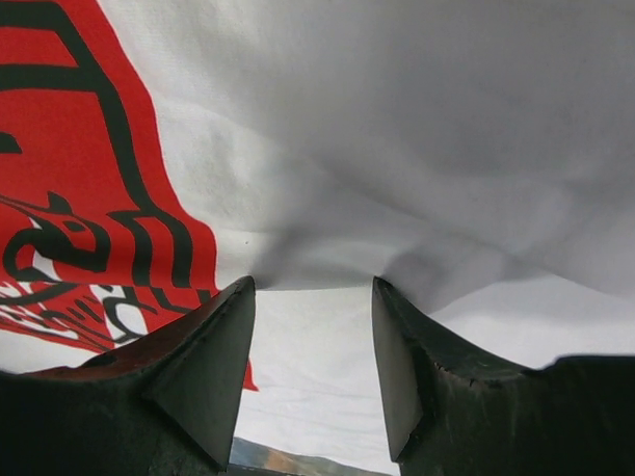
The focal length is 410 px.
Nearer to camera: the point at (98, 367), or the point at (379, 295)? Answer: The point at (98, 367)
Which is at a greater distance from the camera, the point at (152, 180) or the point at (609, 246)? Answer: The point at (152, 180)
Estimate the real-world distance between the point at (98, 367) and the point at (152, 180). Report lengths in cm. Roughly is fine. Answer: 7 cm
quick check: the point at (81, 347) or the point at (0, 141) closer to cam? Answer: The point at (0, 141)
Give the 3D distance separating the point at (582, 105) and the point at (609, 246). Report lengths in cm. Roughly is fine. Answer: 5 cm
What is the true 3D distance from the point at (0, 141) to the point at (379, 295)? Report lengths in cm. Roughly is fine. Answer: 12 cm
Quick one: depth of the point at (582, 105)? Report lengths in cm. Roughly is fine. Answer: 8 cm
